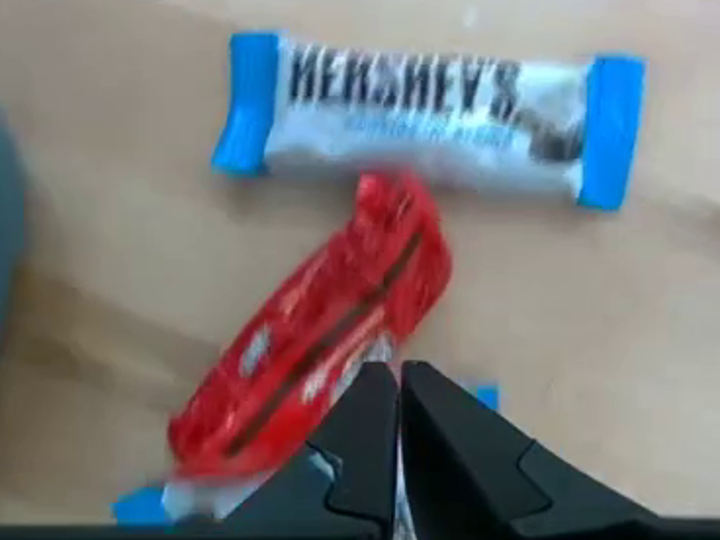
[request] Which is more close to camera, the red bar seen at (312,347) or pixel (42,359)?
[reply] the red bar seen at (312,347)
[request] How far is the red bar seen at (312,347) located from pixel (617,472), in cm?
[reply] about 8 centimetres
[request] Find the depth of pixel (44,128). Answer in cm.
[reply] about 16 centimetres
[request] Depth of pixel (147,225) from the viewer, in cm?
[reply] about 16 centimetres
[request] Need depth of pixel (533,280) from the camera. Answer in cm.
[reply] about 15 centimetres
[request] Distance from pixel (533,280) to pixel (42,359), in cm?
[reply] about 12 centimetres
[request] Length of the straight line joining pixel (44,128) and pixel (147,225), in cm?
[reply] about 4 centimetres
